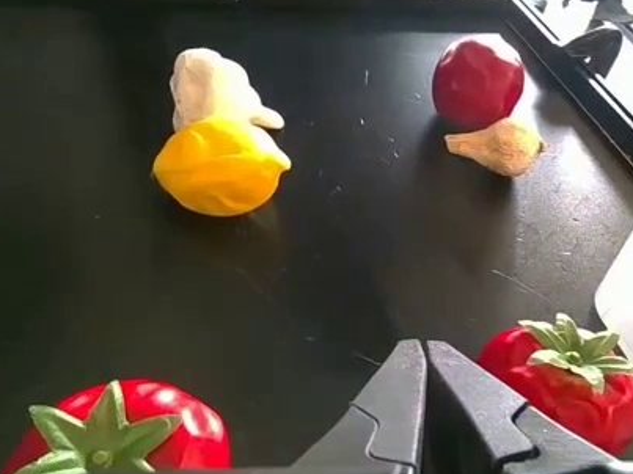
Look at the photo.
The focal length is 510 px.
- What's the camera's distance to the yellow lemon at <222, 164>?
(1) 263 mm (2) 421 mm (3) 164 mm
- 1
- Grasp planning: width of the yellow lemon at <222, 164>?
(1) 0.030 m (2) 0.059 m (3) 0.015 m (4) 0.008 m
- 2
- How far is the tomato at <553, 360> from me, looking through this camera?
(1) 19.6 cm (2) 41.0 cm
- 1
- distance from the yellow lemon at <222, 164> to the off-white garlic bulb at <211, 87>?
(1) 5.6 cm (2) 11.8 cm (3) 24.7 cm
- 1
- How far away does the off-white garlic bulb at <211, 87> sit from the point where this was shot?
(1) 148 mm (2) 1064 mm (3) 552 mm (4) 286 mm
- 4
